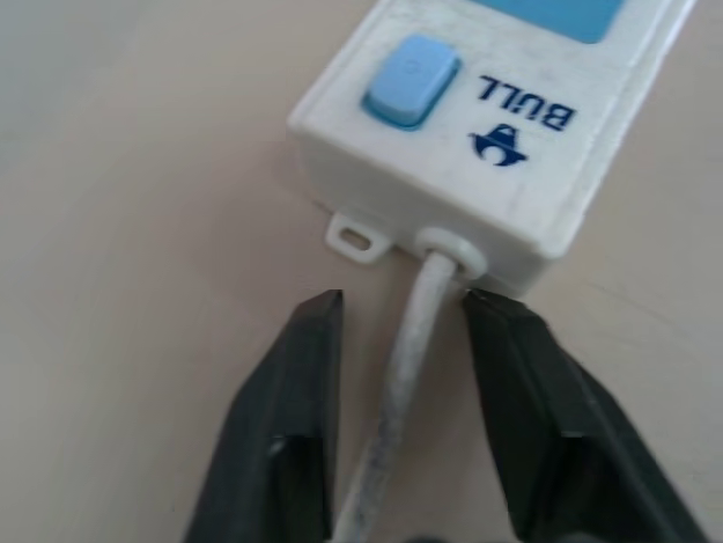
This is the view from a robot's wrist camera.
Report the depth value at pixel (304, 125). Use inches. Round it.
4in.
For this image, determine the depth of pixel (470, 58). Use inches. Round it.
4in.
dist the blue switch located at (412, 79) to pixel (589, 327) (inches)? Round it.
3in.
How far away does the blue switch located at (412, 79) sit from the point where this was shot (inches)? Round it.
4in.
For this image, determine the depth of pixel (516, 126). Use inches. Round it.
4in.
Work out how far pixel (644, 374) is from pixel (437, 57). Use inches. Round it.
3in.
